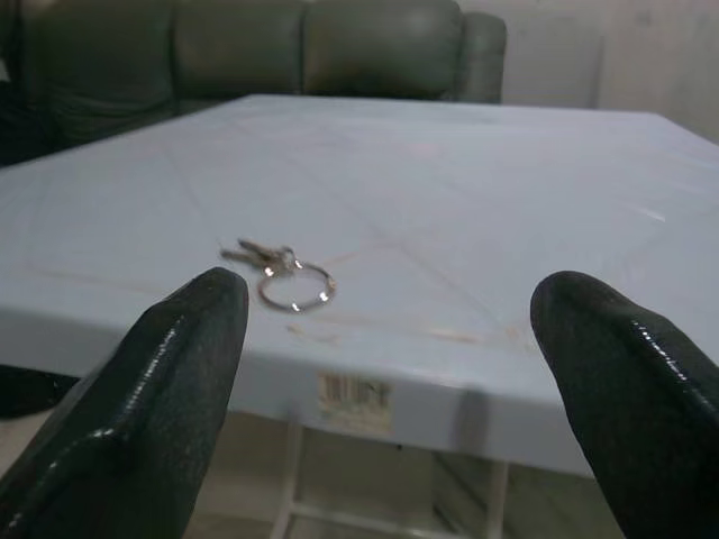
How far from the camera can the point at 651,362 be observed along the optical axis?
0.066 metres

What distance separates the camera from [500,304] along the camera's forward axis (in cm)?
23.6

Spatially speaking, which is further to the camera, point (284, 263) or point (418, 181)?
point (418, 181)

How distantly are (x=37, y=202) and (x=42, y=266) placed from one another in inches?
4.95

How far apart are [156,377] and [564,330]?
0.243 ft

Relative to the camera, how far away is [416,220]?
33.9cm

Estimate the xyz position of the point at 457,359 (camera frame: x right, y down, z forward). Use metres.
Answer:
(0.042, 0.040, 0.199)

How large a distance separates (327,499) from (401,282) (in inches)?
31.12

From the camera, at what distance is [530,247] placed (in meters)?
0.298

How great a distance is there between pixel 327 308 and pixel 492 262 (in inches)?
4.38

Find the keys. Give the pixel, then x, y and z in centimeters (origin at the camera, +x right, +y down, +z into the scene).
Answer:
(279, 271), at (-4.7, 0.2, 26.3)

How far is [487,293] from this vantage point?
24.5 centimetres

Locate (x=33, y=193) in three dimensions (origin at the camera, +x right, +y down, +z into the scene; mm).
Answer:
(-272, -62, 375)

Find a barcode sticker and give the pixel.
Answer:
(354,398)

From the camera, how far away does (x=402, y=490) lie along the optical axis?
91.7 centimetres

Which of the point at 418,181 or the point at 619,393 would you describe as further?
the point at 418,181

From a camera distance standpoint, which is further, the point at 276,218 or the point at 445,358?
the point at 276,218

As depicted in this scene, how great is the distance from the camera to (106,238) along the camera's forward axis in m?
0.300

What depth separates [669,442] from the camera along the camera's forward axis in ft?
0.204
